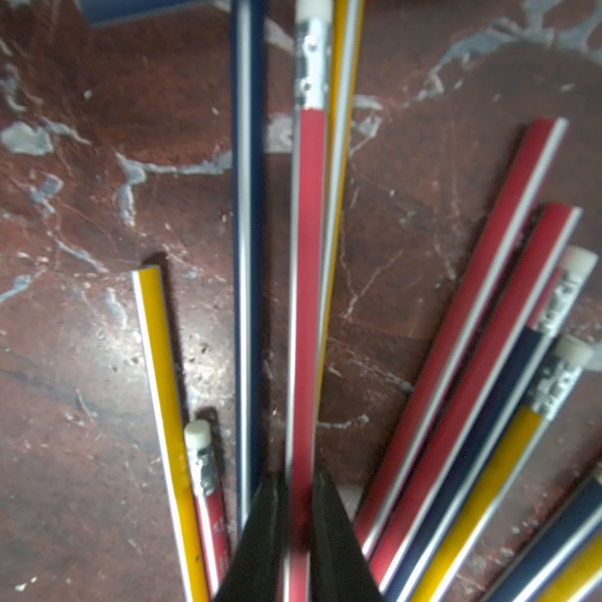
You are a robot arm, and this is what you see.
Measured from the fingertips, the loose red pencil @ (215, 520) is 0.027m away.
